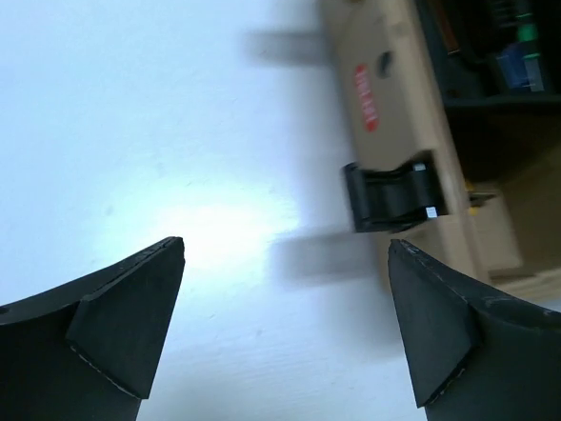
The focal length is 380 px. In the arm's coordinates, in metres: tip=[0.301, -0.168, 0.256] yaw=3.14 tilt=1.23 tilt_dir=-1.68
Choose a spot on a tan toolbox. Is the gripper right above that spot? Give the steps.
Tan toolbox: at (536, 243)
Going straight down, the gripper lands at: (222, 297)
Error right in the image ≈ 0.359 m
Error up in the image ≈ 0.068 m
Image right, in the arm's axes = (cos(yaw), sin(yaw)) = (cos(3.14), sin(3.14)) = (-1.000, 0.002)
Image up, in the arm's axes = (-sin(yaw), cos(yaw)) = (-0.002, -1.000)
Move = error right × image right + error up × image up = 0.359 × (-1.000, 0.002) + 0.068 × (-0.002, -1.000) = (-0.359, -0.067) m
Goal = tip + move = (0.301, -0.168) + (-0.359, -0.067) = (-0.058, -0.235) m
Length of the move = √((-0.359)² + (-0.067)²) = 0.365 m
Lined up (within 0.02 m)? 0.365 ≥ 0.02, so no
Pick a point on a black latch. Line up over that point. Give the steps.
Black latch: at (396, 200)
Going straight down, the gripper lands at: (222, 297)
Error right in the image ≈ 0.117 m
Error up in the image ≈ 0.066 m
Image right, in the arm's axes = (cos(yaw), sin(yaw)) = (cos(3.14), sin(3.14)) = (-1.000, 0.002)
Image up, in the arm's axes = (-sin(yaw), cos(yaw)) = (-0.002, -1.000)
Move = error right × image right + error up × image up = 0.117 × (-1.000, 0.002) + 0.066 × (-0.002, -1.000) = (-0.117, -0.066) m
Goal = tip + move = (0.301, -0.168) + (-0.117, -0.066) = (0.184, -0.234) m
Length of the move = √((-0.117)² + (-0.066)²) = 0.134 m
Lined up to begin with (within 0.02 m)? 0.134 ≥ 0.02, so no
